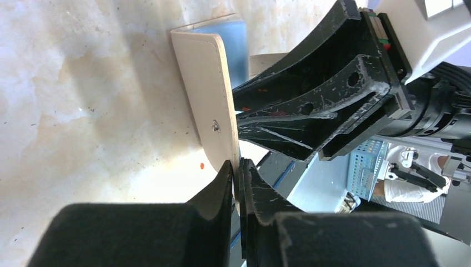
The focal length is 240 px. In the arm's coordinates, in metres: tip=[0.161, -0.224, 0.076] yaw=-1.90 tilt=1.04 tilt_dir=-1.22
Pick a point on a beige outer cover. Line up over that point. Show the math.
Beige outer cover: pixel (200, 52)
Where the gripper would land: (171, 143)
Gap right in the image ≈ -0.013 m (as if seen from straight overhead; perspective puts the point's pixel right of the landing spot)
Gap up in the image ≈ 0.066 m
Image right, in the arm's axes = (cos(yaw), sin(yaw)) = (cos(-1.90), sin(-1.90)) = (-0.323, -0.946)
Image up, in the arm's axes = (-sin(yaw), cos(yaw)) = (0.946, -0.323)
Move = gap right × image right + gap up × image up = -0.013 × (-0.323, -0.946) + 0.066 × (0.946, -0.323) = (0.067, -0.009) m
New position = tip + move = (0.161, -0.224) + (0.067, -0.009) = (0.228, -0.233) m
Length of the move = √(0.067² + (-0.009)²) = 0.068 m
Lined up to begin with (within 0.02 m)? 0.068 ≥ 0.02, so no
